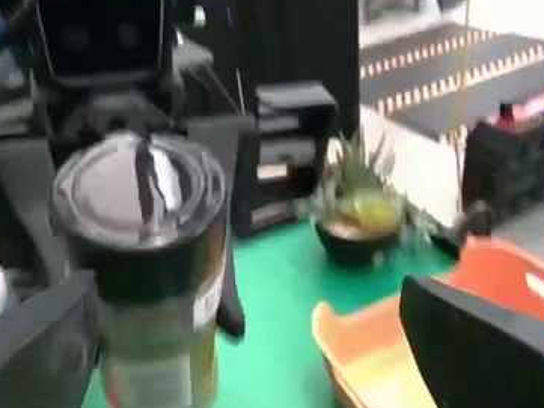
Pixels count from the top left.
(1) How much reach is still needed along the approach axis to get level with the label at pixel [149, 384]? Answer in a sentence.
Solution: The along-axis distance from the fingertips to the label at pixel [149, 384] works out to 1.7 cm.
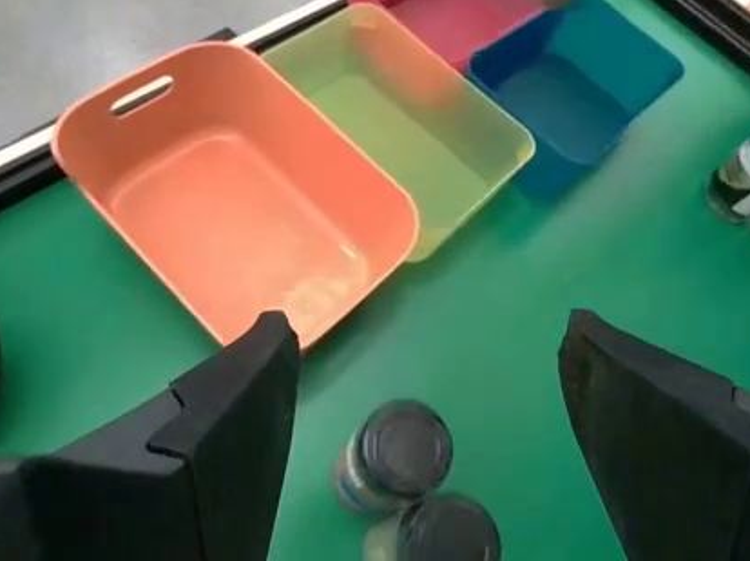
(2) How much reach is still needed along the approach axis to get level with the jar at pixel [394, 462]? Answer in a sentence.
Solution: The along-axis distance from the fingertips to the jar at pixel [394, 462] works out to 12.2 cm.
